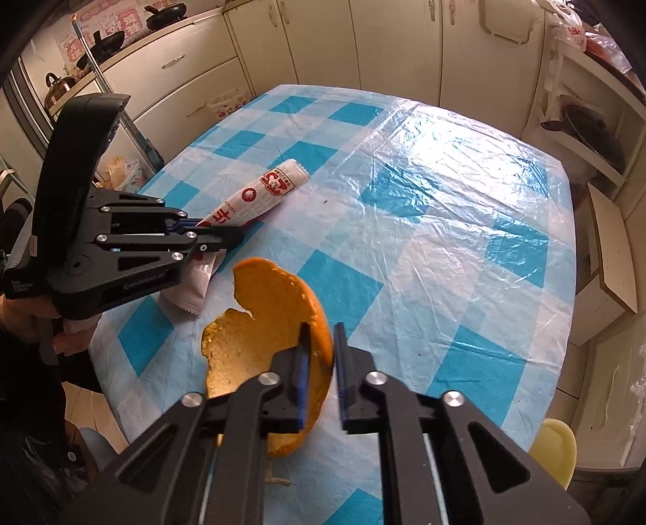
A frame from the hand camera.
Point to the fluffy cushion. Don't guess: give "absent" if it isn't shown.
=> absent
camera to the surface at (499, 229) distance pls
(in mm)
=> 160 mm.
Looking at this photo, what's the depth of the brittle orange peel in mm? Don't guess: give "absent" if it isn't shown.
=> 124 mm.
